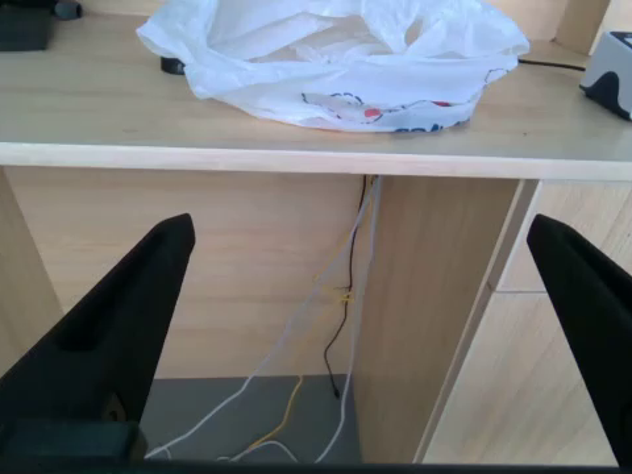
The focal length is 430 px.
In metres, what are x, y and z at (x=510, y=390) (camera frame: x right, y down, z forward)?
(0.256, 0.203, 0.549)

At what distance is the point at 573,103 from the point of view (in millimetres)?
475

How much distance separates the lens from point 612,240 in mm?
419

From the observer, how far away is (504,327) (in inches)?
19.20

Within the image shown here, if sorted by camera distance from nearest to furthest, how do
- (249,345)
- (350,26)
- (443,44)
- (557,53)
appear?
(443,44) < (350,26) < (557,53) < (249,345)

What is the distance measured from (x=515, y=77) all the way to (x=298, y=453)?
99.1cm

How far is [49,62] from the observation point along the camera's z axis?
0.498 m

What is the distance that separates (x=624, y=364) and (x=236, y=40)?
1.496 ft

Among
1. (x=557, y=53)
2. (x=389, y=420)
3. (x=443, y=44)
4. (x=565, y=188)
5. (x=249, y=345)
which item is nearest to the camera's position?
(x=565, y=188)

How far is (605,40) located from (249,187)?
2.104 feet

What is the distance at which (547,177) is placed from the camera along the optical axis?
36.8cm

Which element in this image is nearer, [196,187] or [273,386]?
[196,187]

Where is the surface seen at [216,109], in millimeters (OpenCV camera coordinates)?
(-94, -119, 410)

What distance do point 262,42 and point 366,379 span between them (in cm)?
79.8

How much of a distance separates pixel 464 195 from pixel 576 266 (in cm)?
41.1

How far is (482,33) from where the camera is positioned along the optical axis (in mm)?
425

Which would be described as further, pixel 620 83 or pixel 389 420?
pixel 389 420

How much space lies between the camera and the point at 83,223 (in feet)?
3.053

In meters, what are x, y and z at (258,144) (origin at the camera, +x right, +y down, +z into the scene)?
(-0.047, -0.076, 0.357)

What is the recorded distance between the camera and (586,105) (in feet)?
1.546

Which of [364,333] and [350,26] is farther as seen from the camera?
[364,333]

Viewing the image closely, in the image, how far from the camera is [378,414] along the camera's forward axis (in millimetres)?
912

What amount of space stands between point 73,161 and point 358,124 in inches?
9.22
